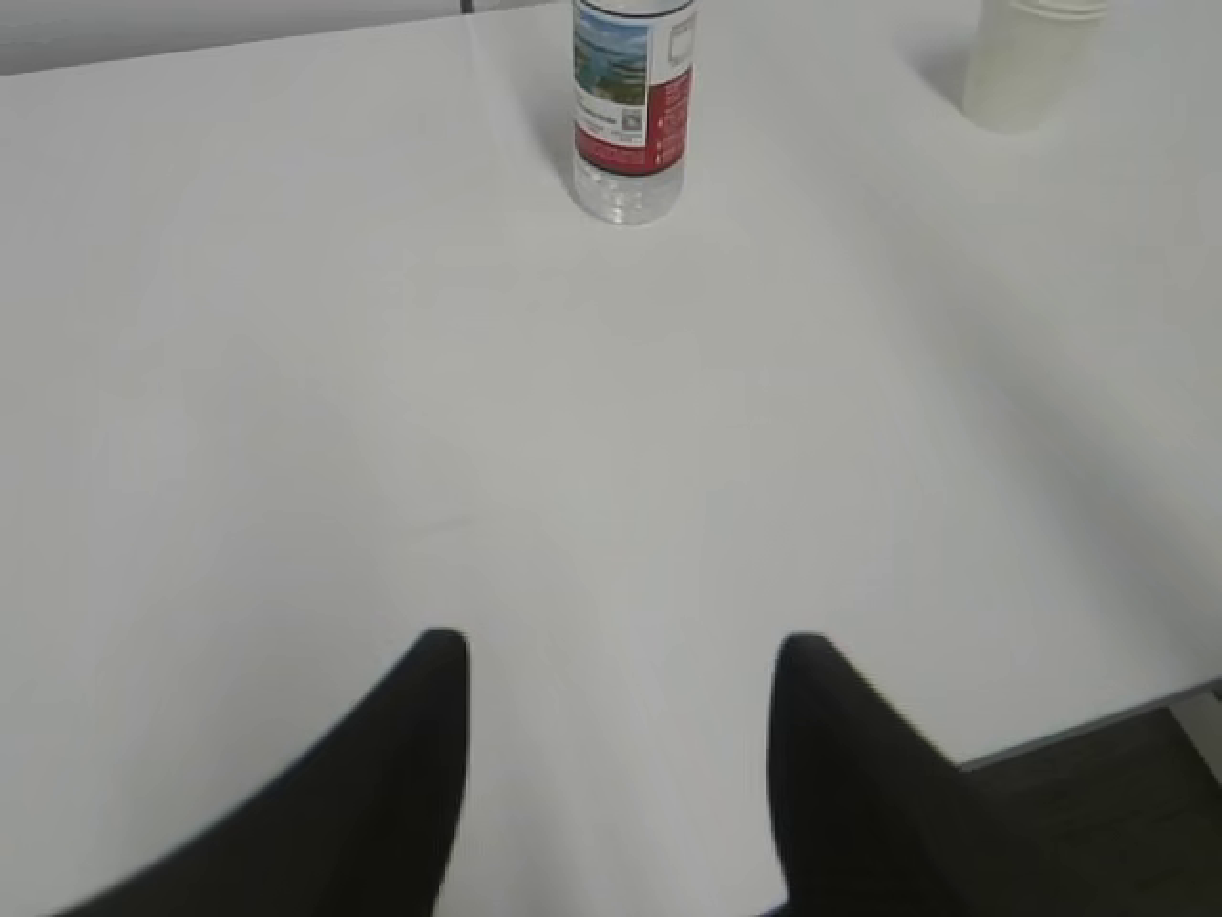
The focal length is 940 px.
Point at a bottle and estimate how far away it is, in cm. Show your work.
Position in the image: (634, 46)
Edge pixels: (575, 112), (686, 112)
Apparent size = 686 − 575 = 111 px
Actual size ≈ 5.6 cm
Distance = focal length × actual size / apparent size = 940 × 5.6 / 111 = 47.4 cm
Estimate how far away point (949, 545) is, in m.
0.387
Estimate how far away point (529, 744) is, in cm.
33.3
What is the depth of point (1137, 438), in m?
0.424
